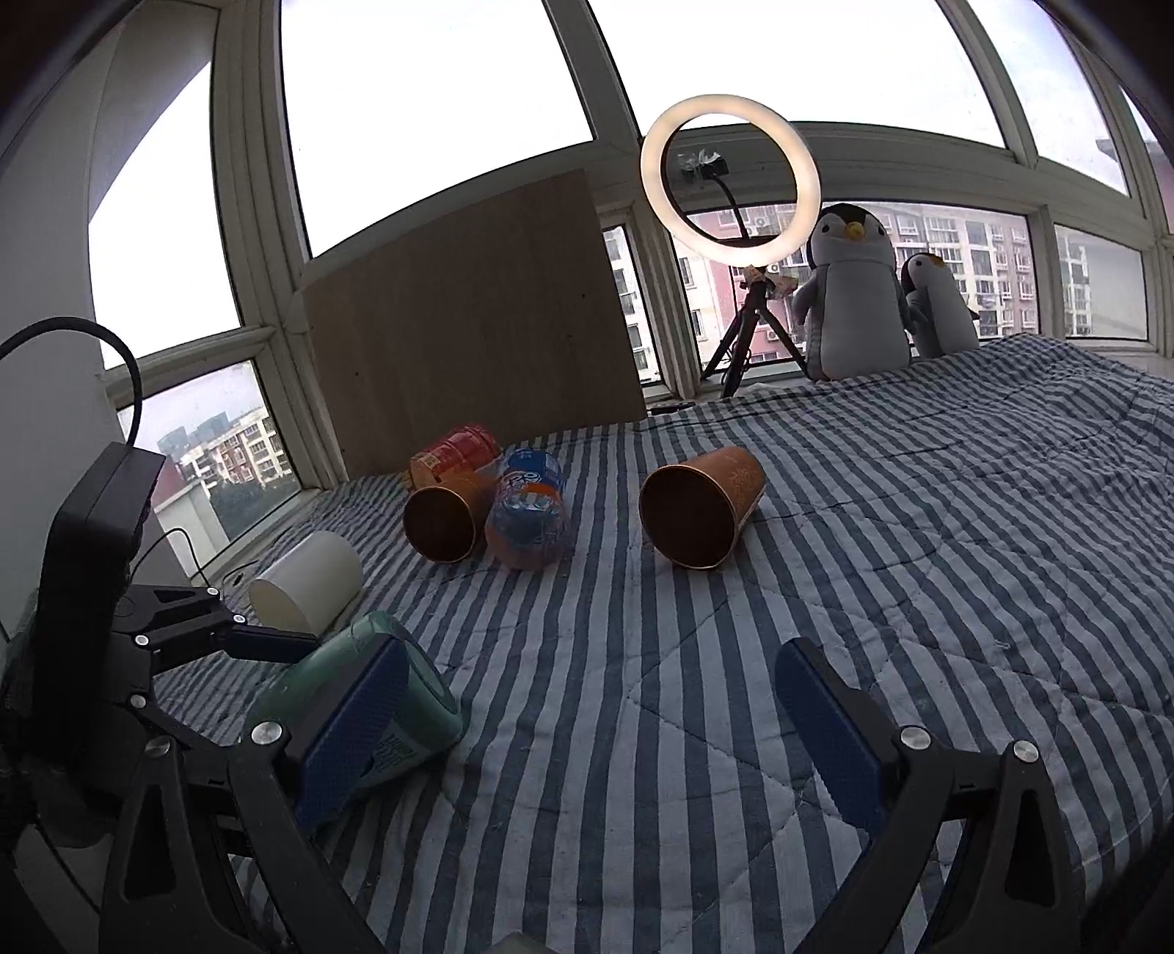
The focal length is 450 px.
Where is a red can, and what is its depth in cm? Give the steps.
Position in the image: (467, 448)
Edges: (409, 468), (495, 439)
Size in the image = sqrt((495 - 409)^2 + (468 - 439)^2) = 91 px
Real size ≈ 10.3 cm
Depth = focal length * real size / size in the image = 450 * 10.3 / 91 = 50.9 cm
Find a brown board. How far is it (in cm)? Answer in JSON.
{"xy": [486, 316], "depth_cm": 63.3}
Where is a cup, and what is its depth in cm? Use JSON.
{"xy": [695, 505], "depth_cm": 32.8}
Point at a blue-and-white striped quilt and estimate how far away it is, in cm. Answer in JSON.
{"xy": [963, 525], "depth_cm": 23.7}
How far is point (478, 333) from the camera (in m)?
0.644
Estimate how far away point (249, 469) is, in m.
0.694
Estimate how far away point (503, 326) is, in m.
0.636
